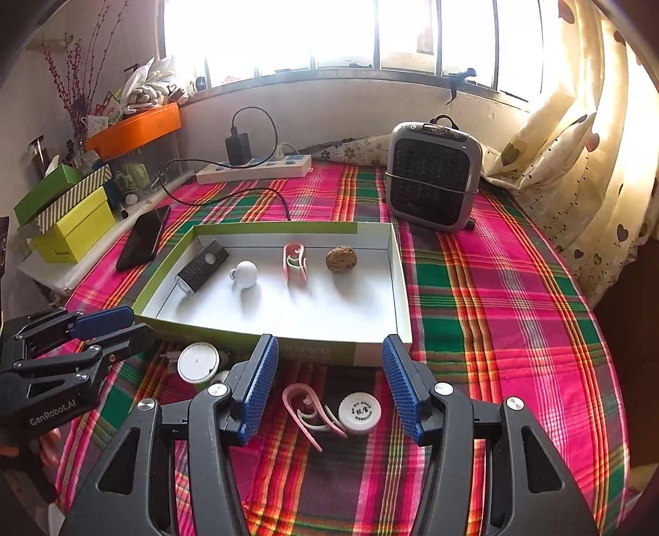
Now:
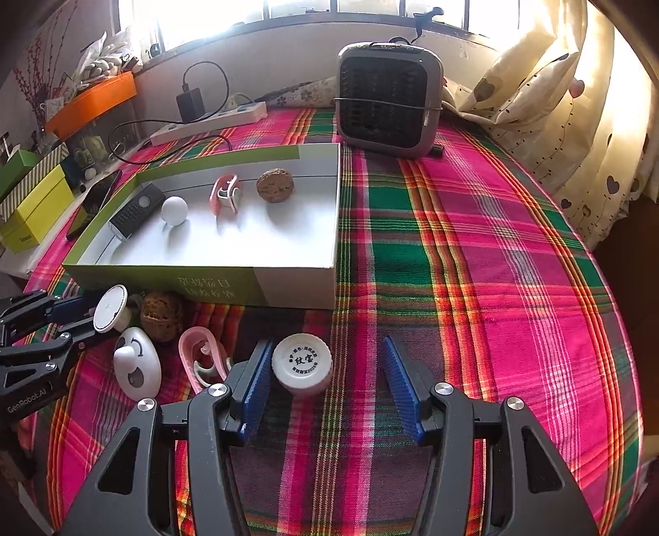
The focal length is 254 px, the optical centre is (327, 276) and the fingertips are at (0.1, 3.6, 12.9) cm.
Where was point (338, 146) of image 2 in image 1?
[391, 225]
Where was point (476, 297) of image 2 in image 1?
[495, 360]
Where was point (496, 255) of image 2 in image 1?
[512, 325]
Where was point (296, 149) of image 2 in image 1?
[355, 225]
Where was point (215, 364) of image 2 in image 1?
[318, 412]
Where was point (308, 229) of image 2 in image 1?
[373, 305]
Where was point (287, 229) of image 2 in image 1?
[354, 302]
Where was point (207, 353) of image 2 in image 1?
[309, 403]
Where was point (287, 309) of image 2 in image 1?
[355, 369]
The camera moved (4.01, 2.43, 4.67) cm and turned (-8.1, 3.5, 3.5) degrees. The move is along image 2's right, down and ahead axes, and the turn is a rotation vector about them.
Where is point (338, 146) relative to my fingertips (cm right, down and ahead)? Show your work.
Match in image 1: (391, 225)
Lens distortion: too large to triangulate
Estimated depth ≈ 20.1 cm
Right of the camera ≈ 1.0 cm
Down from the camera ≈ -11.4 cm
Offset = (right, down, depth) - fingertips = (1.0, -11.4, 20.1) - (0.1, 3.6, 12.9) = (0.9, -15.0, 7.2) cm
Between the fingers? no
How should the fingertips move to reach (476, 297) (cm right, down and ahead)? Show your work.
Match in image 1: (495, 360)
Lens distortion: too large to triangulate
Estimated depth ≈ 14.1 cm
Right of the camera ≈ 9.5 cm
Down from the camera ≈ 1.3 cm
Offset = (right, down, depth) - fingertips = (9.5, 1.3, 14.1) - (0.1, 3.6, 12.9) = (9.4, -2.3, 1.2) cm
Between the fingers? no
